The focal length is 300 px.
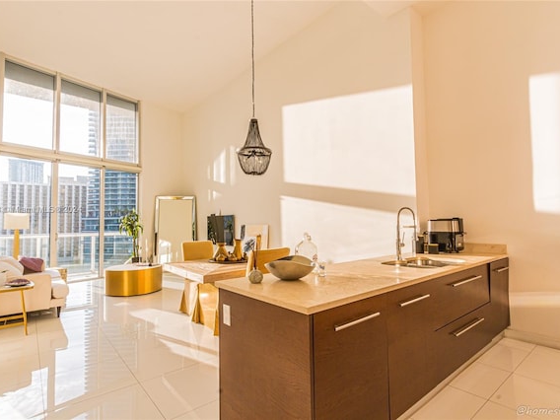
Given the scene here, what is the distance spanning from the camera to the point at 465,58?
3.30 metres

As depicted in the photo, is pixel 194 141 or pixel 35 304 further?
pixel 194 141

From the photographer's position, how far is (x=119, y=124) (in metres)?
6.83

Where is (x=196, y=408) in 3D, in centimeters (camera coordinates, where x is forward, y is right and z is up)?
(197, -55, -131)

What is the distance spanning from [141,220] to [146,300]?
2.88 m

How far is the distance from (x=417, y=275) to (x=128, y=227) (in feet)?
20.7

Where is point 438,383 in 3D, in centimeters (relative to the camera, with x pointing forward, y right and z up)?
(198, 102, -112)

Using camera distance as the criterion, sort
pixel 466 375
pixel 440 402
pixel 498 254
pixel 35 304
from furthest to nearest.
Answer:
pixel 35 304 → pixel 498 254 → pixel 466 375 → pixel 440 402

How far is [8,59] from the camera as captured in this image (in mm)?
5134

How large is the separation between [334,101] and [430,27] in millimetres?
1347

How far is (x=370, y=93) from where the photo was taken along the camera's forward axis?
3.84 metres

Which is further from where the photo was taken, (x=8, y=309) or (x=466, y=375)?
(x=8, y=309)

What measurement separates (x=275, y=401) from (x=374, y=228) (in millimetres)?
2760

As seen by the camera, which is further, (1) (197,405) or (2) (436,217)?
(2) (436,217)

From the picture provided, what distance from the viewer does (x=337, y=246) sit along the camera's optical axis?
4.17 m

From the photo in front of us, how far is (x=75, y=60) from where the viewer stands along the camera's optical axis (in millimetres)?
5326

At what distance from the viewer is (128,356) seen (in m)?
2.73

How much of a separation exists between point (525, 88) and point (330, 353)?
3.20 metres

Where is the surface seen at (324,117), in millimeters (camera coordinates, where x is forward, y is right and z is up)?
(4393, 645, 1338)

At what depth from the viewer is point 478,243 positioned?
3.21 m

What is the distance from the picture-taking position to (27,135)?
536cm

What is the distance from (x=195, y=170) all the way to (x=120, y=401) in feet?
19.3

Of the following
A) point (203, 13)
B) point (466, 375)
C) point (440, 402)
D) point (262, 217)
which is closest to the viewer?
point (440, 402)
